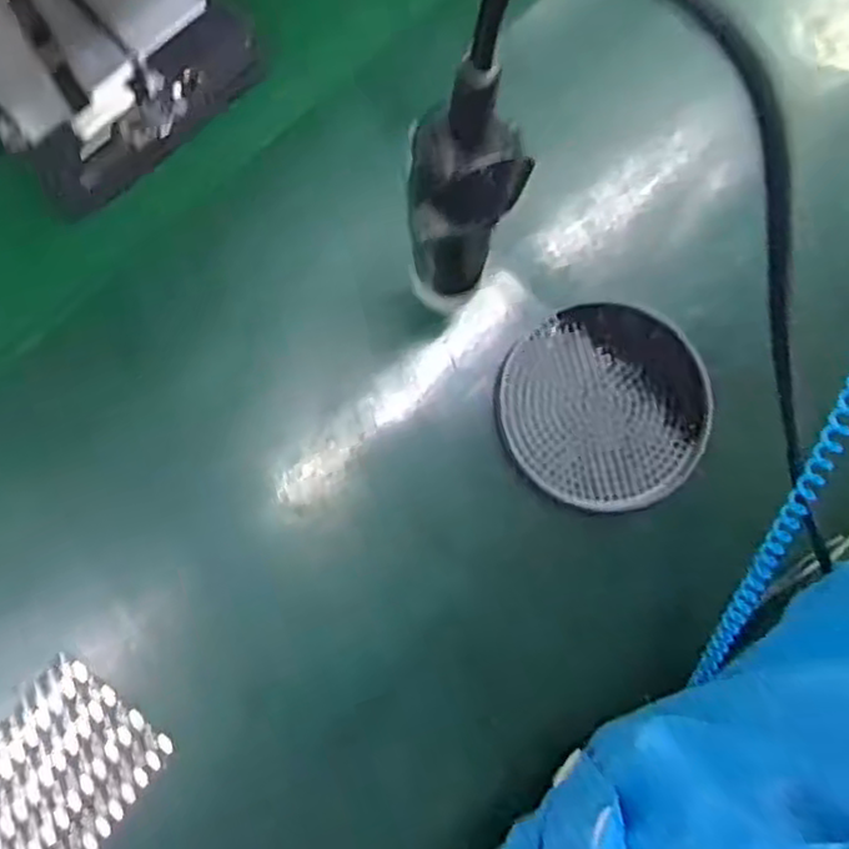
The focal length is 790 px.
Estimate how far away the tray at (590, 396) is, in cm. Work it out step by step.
Edges: (494, 408), (713, 408)
Actual size: about 12.4 cm
Size in the image = 713 - 494 = 219 px
Depth = focal length * actual size / size in the image = 790 * 12.4 / 219 = 44.7 cm
